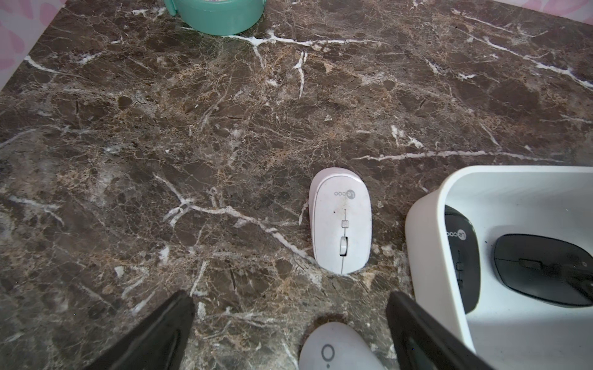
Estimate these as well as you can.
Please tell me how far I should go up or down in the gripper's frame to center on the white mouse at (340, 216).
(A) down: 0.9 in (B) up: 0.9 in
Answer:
(A) down: 0.9 in
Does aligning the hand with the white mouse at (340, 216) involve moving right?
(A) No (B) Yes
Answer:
(B) Yes
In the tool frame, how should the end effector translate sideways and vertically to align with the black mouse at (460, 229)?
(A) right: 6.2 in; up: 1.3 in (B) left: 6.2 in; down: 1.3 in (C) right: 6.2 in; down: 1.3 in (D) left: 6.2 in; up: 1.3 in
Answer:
(C) right: 6.2 in; down: 1.3 in
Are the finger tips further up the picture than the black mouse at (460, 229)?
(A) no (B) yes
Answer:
(A) no
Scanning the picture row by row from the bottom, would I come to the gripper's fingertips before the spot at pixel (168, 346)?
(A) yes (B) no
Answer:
(B) no
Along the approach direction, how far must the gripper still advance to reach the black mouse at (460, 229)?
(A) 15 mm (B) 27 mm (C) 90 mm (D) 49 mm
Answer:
(C) 90 mm
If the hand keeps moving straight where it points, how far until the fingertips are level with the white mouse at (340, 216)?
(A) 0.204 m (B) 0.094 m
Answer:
(B) 0.094 m
